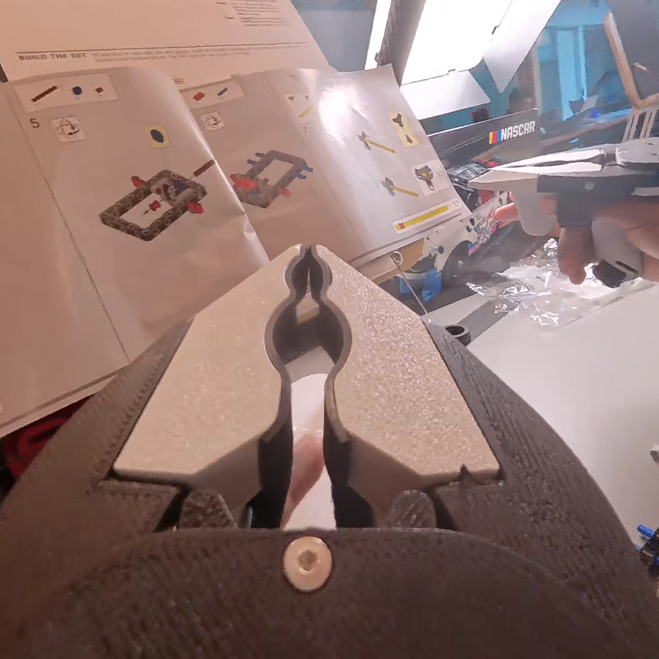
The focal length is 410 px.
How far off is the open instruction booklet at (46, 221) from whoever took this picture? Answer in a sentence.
The open instruction booklet at (46, 221) is at a depth of 22.3 cm.
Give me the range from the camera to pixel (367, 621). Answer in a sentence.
The picture puts pixel (367, 621) at a depth of 5.0 cm.
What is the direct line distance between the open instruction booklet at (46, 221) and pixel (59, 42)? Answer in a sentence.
A straight line from the open instruction booklet at (46, 221) to pixel (59, 42) would be 16.0 cm long.
